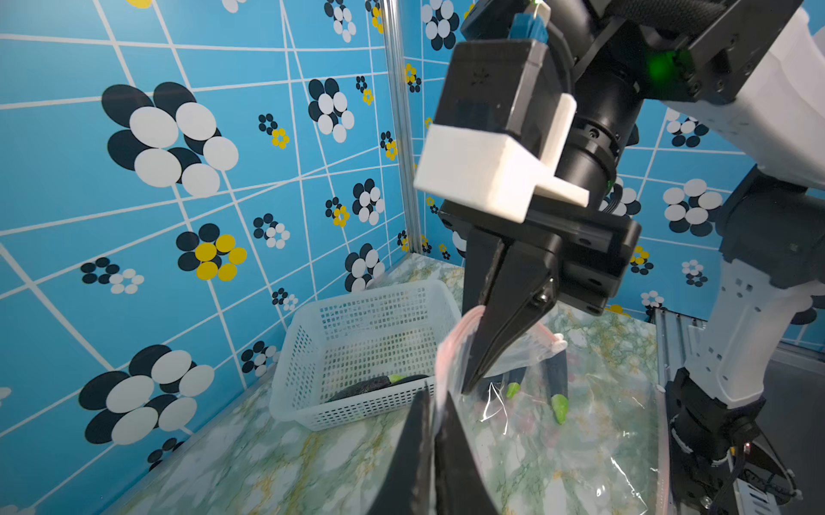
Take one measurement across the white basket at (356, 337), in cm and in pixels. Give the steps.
Actual size: about 25.4 cm
Edge pixels: (348, 294), (377, 414)
Size in pixels = sqrt((377 - 348)^2 + (414 - 294)^2) = 123 px
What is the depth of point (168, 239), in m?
0.477
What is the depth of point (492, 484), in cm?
44.5
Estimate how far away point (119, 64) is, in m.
0.397
